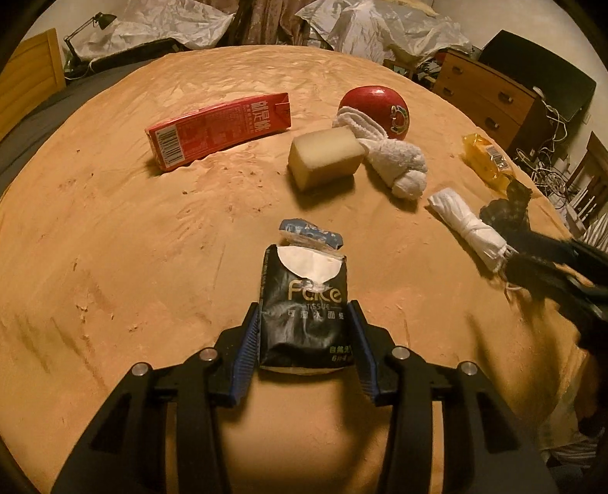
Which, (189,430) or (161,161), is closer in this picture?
(189,430)

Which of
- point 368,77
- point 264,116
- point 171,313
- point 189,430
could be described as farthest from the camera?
point 368,77

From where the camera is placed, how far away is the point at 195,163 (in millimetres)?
174

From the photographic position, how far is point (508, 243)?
0.16 meters

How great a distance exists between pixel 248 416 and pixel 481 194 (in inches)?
12.33

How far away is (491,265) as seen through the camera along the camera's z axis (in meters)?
0.15

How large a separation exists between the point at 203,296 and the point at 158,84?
1.708ft

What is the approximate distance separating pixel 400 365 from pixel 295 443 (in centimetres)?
5.9

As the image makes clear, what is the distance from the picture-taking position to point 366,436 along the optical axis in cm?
8.1

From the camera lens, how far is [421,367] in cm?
6.4

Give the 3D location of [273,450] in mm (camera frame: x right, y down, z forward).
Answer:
(-13, 87, 73)

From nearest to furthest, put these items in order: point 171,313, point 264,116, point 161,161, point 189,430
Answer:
point 189,430 < point 171,313 < point 161,161 < point 264,116

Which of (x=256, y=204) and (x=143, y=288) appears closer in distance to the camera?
(x=143, y=288)

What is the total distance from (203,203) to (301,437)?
14.9 cm

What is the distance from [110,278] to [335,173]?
167 millimetres

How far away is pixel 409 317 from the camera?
0.402ft

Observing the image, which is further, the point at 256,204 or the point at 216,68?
the point at 216,68

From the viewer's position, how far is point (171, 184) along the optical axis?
0.514ft

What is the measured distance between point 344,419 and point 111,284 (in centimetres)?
14.6

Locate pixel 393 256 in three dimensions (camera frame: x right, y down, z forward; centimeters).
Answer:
(5.8, 0.6, 14.7)

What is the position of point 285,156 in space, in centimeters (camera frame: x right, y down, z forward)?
(-1.5, -7.6, 18.9)

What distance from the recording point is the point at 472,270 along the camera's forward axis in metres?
0.15

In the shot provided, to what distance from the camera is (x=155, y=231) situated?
132mm
